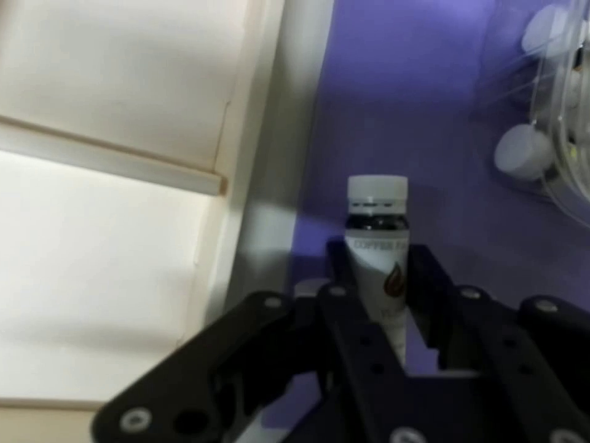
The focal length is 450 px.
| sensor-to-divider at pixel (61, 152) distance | 15cm |
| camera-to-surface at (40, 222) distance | 15cm |
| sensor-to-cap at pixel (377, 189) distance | 16cm |
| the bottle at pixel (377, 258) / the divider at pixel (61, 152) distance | 11cm |
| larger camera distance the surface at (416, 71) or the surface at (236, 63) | the surface at (416, 71) |
